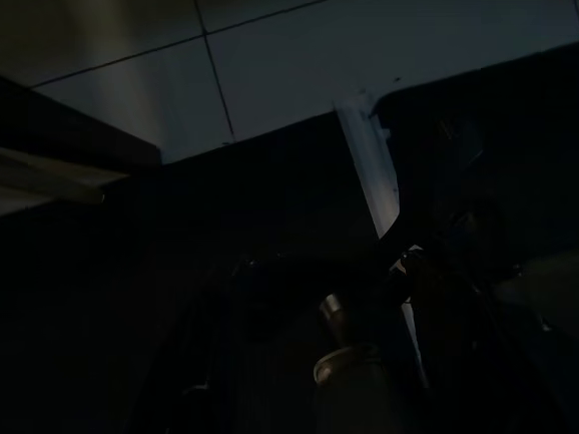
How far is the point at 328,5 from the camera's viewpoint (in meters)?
0.670

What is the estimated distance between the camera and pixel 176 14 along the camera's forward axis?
68.4cm

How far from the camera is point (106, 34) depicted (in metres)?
0.689

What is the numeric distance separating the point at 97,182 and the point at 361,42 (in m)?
0.498

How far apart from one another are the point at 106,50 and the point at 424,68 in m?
0.537

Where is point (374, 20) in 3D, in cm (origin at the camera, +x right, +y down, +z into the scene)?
(14.0, -32.5, 66.6)

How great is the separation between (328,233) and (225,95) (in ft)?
0.936

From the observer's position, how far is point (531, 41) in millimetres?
659

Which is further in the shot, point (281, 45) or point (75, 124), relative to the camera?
point (281, 45)

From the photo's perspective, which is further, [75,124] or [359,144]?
[359,144]

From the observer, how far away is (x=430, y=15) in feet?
2.173

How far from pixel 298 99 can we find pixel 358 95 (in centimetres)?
9.9

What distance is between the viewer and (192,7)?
2.241 ft

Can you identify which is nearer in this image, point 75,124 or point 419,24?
point 75,124

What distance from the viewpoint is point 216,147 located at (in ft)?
2.222

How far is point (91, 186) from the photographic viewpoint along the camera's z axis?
665 mm

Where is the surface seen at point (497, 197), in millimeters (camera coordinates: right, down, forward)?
(338, -31, 659)

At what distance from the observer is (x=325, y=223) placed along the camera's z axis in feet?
2.198

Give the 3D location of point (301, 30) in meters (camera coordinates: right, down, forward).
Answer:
(0.019, -0.311, 0.672)

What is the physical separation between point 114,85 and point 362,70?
16.48 inches

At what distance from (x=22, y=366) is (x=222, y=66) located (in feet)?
1.993
